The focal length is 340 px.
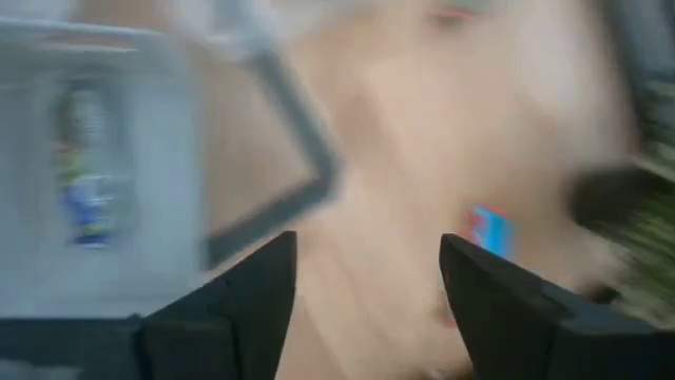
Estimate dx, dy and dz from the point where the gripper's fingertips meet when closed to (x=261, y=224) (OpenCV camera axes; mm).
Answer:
(-78, 14, 194)

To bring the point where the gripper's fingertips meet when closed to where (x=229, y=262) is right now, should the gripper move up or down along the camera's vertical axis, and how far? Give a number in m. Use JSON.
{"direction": "down", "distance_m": 0.047}

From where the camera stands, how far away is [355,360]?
1.089ft

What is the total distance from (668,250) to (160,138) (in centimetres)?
37.0

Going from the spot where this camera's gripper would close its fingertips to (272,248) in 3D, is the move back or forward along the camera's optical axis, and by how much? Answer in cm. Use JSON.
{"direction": "back", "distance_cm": 2.2}

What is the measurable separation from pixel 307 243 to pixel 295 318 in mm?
72

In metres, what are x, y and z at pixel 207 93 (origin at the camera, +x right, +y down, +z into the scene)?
(-0.108, -0.079, 0.284)

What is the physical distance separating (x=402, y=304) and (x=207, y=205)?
206 mm

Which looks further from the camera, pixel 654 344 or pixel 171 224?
pixel 171 224

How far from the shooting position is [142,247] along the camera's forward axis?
0.281m

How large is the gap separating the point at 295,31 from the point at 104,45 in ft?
0.470

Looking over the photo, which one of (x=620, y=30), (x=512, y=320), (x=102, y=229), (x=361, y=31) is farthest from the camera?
(x=620, y=30)

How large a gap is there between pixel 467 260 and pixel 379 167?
0.235 m

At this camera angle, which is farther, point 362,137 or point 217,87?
point 362,137

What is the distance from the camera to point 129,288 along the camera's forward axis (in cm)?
28.4

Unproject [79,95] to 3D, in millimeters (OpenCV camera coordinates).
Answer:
(-189, -68, 248)

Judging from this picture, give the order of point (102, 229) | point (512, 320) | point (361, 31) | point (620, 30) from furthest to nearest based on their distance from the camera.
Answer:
point (620, 30), point (361, 31), point (102, 229), point (512, 320)

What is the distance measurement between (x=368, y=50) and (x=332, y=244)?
178 mm

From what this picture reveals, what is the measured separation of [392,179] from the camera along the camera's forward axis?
321mm

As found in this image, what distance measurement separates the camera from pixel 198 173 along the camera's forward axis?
28.4cm

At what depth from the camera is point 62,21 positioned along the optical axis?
0.244 meters

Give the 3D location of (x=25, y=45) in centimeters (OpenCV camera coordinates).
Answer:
(-19.2, -8.8, 20.9)

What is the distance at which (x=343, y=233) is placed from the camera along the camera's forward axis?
31.7cm

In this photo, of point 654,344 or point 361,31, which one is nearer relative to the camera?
point 654,344

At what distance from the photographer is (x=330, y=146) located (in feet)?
1.008

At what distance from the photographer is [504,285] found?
70 mm

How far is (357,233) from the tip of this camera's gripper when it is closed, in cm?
21.2
